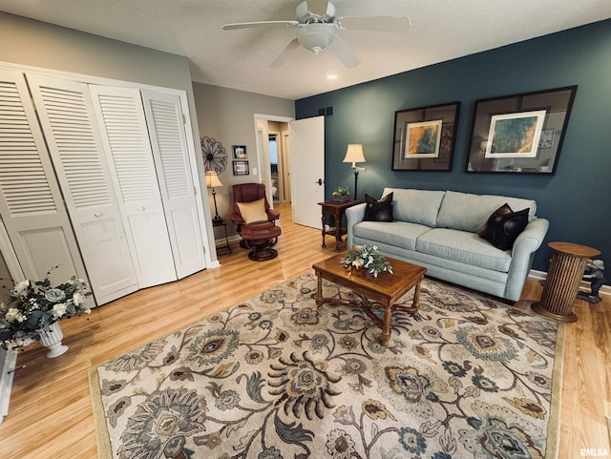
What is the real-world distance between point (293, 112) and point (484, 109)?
3.32 meters

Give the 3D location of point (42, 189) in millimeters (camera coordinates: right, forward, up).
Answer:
(-2256, 2062, 344)

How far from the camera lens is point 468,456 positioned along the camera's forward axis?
1.15 m

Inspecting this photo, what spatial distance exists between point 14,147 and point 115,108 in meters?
0.82

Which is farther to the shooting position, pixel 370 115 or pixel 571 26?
pixel 370 115

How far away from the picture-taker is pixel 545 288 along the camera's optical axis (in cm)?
219

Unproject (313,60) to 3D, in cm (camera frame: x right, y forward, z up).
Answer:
(10, 283, 199)

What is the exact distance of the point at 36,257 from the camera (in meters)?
2.10

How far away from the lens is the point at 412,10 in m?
1.91

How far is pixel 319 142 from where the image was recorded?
4.60m

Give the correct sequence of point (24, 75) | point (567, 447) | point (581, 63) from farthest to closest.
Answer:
point (581, 63) → point (24, 75) → point (567, 447)

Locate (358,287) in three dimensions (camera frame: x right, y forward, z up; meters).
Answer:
(0.42, 1.91, -0.46)

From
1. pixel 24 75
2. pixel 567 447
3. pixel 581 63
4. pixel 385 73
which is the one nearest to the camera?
pixel 567 447

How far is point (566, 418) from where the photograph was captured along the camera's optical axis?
4.29ft

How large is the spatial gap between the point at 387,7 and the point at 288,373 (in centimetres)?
282

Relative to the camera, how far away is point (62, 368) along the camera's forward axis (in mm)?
1758

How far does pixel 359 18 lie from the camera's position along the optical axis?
1.61 m

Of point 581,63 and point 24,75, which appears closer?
point 24,75

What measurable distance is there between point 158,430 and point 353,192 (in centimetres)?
392

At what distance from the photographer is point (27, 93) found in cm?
193

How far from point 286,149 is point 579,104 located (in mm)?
5967

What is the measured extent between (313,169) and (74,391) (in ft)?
14.1

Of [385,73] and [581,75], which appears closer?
[581,75]
